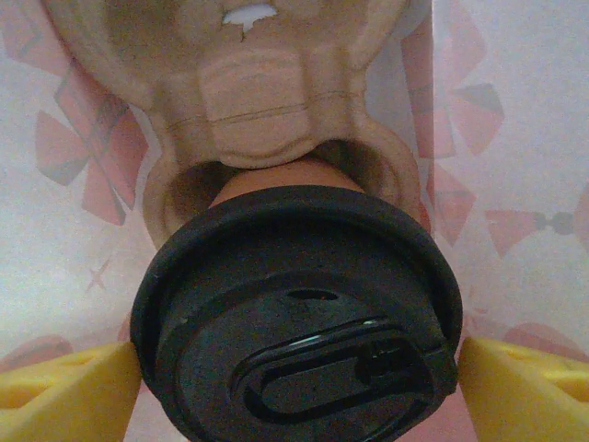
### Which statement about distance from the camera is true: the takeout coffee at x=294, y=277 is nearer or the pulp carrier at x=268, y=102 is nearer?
the takeout coffee is nearer

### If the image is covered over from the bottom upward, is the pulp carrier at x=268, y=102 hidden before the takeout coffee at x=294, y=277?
no

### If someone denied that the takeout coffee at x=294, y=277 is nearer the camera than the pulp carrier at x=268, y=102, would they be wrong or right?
wrong

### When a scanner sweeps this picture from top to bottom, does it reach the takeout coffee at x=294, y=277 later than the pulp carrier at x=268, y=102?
yes

